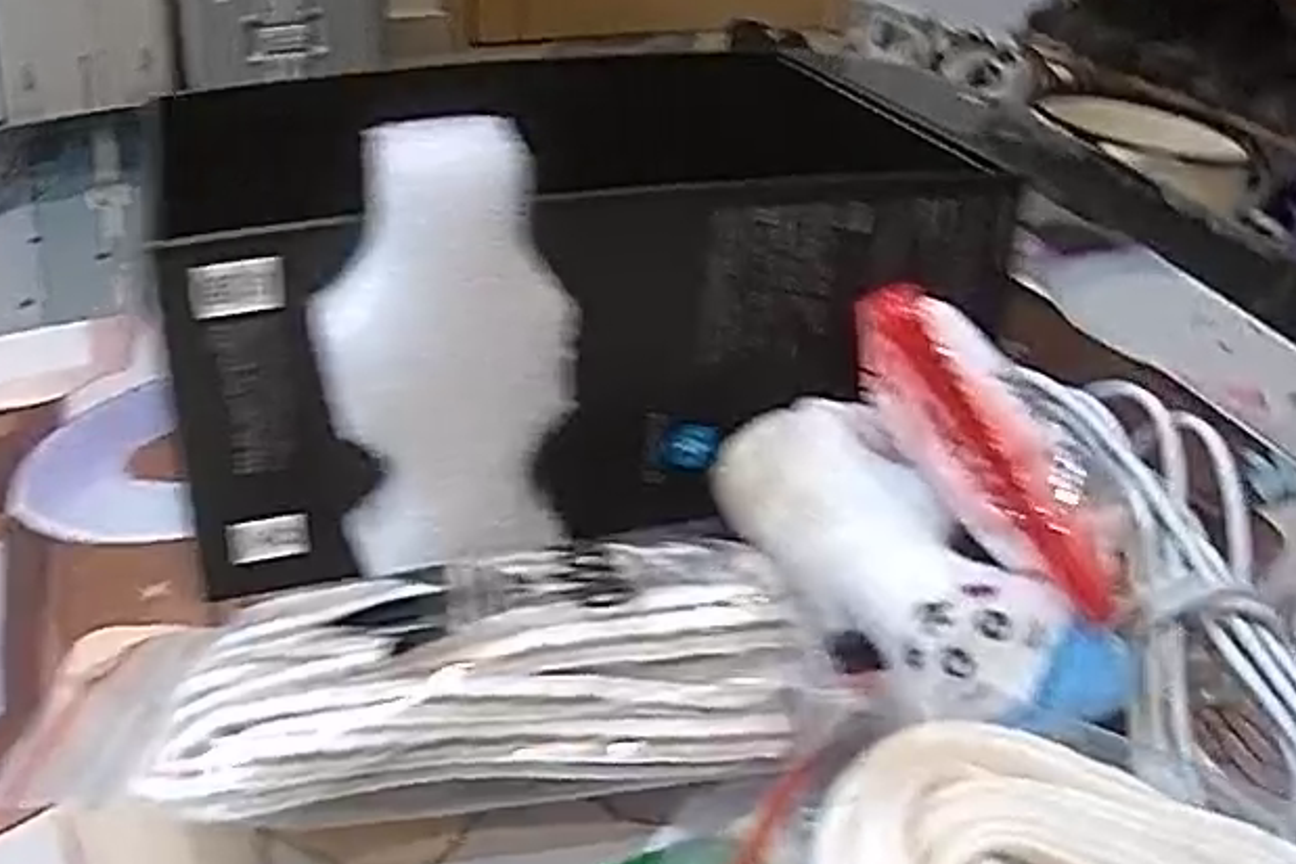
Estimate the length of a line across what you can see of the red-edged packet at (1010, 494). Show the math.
Actual size ≈ 6.5 cm
Edge pixels: (875, 291), (1096, 622)
Apparent size = √((1096 − 875)² + (622 − 291)²) = 398 px
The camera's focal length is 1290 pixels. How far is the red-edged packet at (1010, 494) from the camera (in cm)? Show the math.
Depth = focal length × actual size / apparent size = 1290 × 6.5 / 398 = 21.1 cm
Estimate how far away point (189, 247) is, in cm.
20.5
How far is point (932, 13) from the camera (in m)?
2.465
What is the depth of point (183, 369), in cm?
21.7
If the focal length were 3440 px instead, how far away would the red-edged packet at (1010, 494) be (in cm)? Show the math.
Depth = focal length × actual size / apparent size = 3440 × 6.5 / 398 = 56.2 cm
